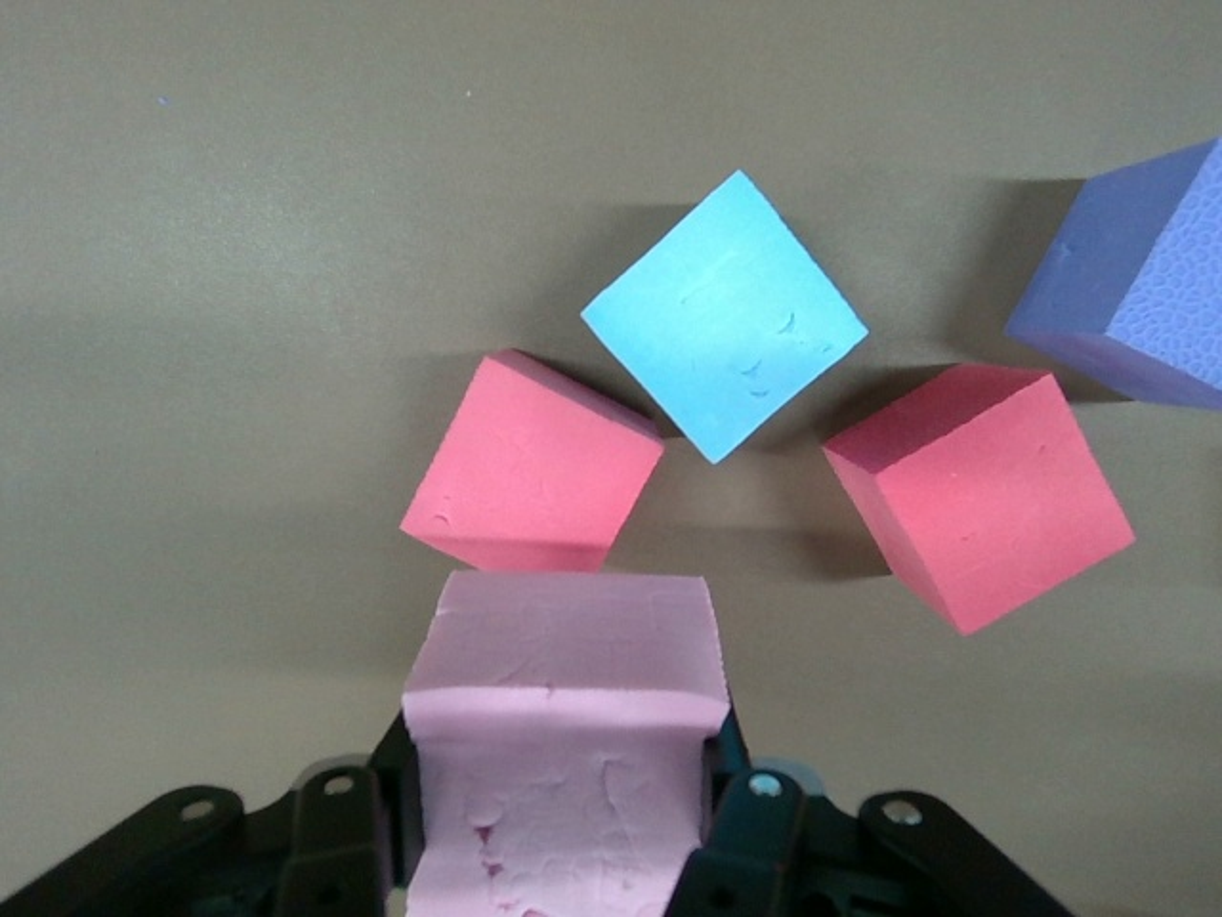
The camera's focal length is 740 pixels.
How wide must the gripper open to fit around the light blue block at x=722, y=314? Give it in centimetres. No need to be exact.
It's about 6 cm across.
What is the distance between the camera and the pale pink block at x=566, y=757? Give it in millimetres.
Close to 129 mm.
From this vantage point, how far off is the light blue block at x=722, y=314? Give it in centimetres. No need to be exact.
Estimated at 21 cm.
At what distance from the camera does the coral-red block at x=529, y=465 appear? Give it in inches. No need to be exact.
It's 9 in away.
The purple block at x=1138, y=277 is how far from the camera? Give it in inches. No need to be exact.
Close to 8 in.
